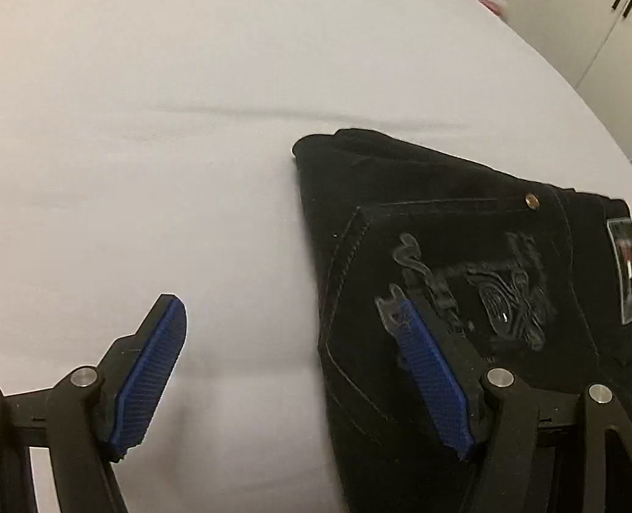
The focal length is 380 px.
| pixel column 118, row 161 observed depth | 16.6 cm |
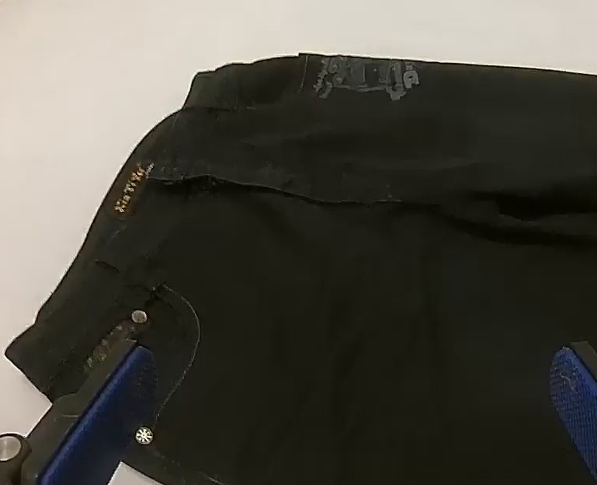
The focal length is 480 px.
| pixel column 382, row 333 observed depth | 29.6 cm |
